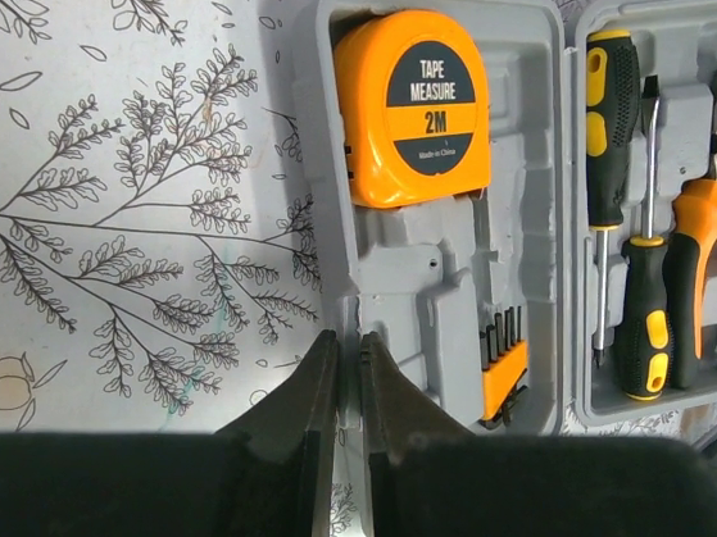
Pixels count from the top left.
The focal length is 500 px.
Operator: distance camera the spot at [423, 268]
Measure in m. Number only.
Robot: 0.183
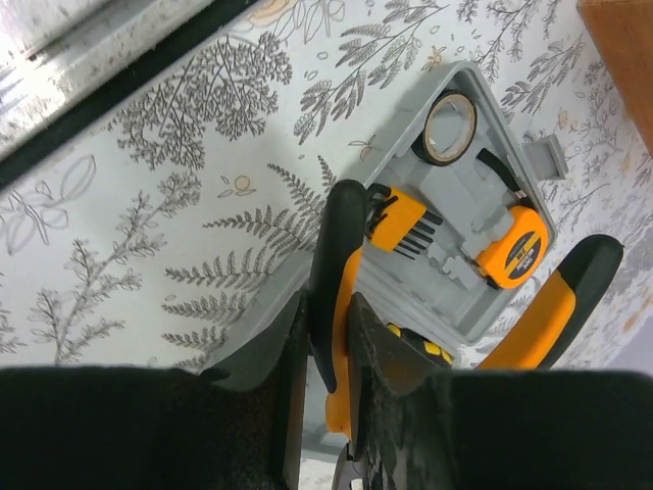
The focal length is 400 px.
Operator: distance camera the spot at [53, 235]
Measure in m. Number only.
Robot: 0.161
